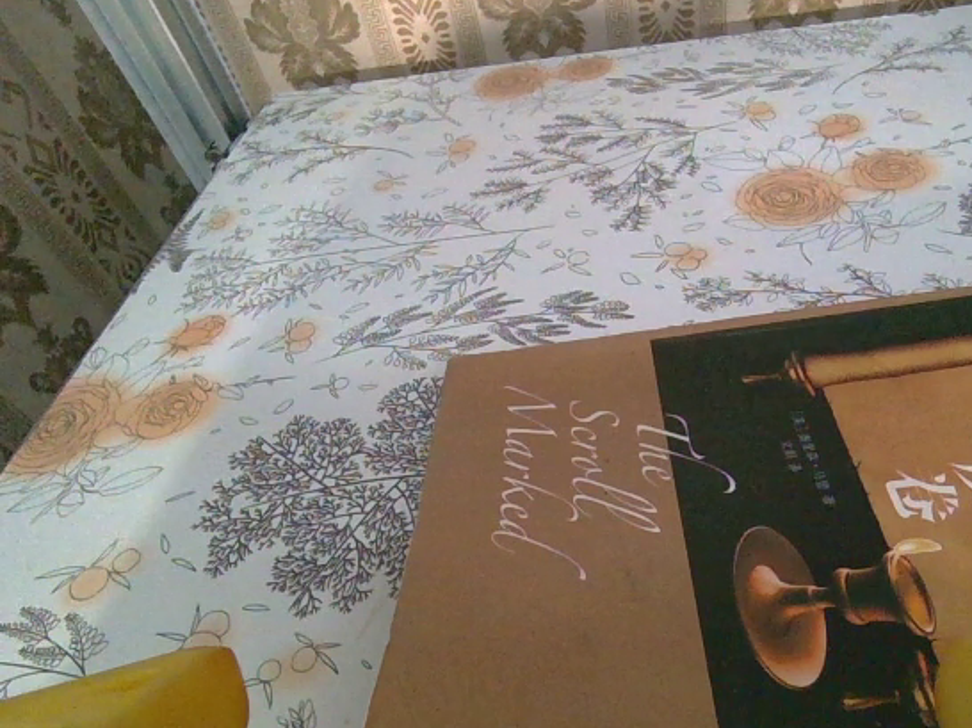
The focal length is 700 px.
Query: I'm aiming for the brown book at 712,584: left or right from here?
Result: I'd say right.
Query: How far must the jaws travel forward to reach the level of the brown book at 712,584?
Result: That'd be 50 millimeters.
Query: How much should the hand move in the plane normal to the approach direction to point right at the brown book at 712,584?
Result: You'd move 28 millimeters to the right and 25 millimeters down.
